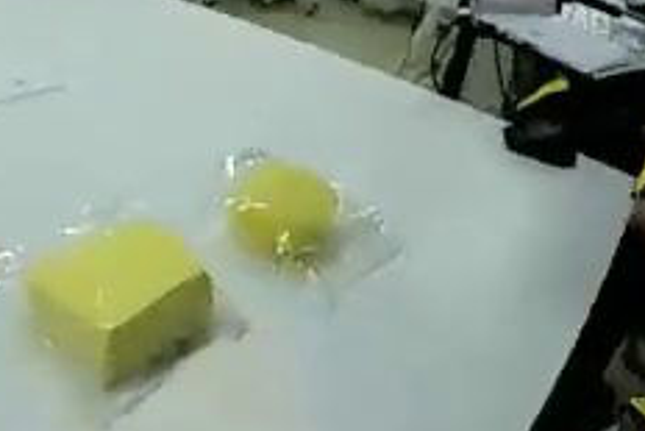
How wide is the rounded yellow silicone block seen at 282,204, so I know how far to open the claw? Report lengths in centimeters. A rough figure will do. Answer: roughly 8 cm
